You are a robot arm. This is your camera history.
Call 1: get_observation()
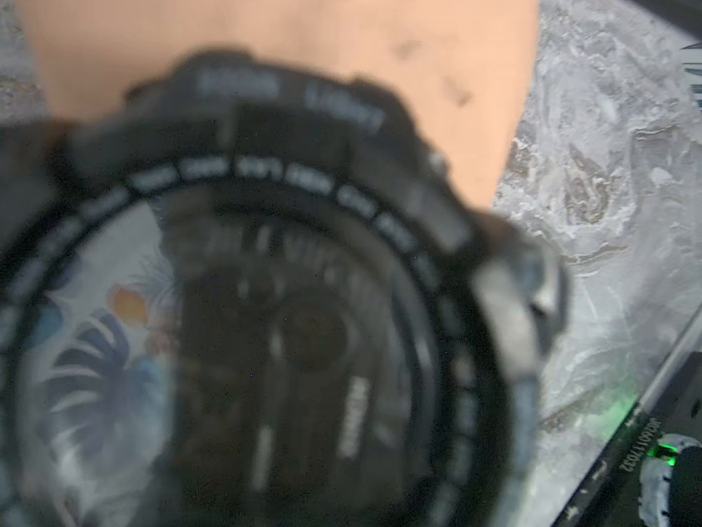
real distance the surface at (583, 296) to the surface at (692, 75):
248 millimeters
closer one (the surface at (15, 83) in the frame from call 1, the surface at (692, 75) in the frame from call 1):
The surface at (15, 83) in the frame from call 1
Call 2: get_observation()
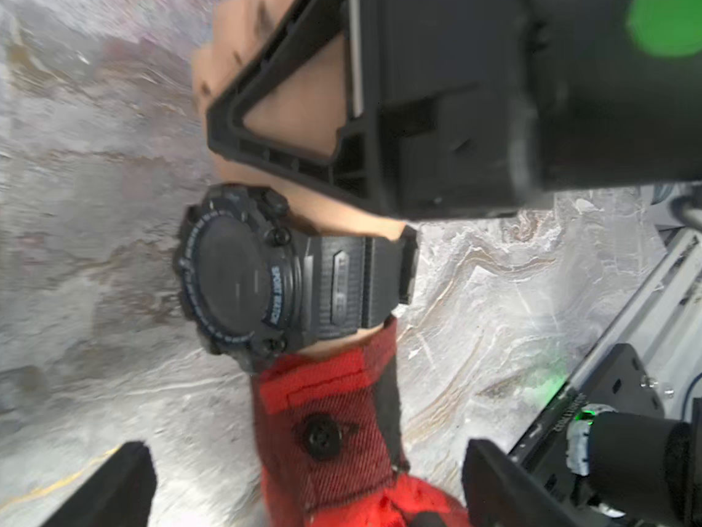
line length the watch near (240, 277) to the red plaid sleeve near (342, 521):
82 millimeters
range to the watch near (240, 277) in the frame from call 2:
141 millimeters
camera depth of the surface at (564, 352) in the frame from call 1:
250 millimeters
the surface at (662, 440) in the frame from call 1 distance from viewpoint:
277 millimeters
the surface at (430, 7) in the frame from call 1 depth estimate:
70 millimeters
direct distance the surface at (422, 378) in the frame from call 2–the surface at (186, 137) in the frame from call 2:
205 millimeters
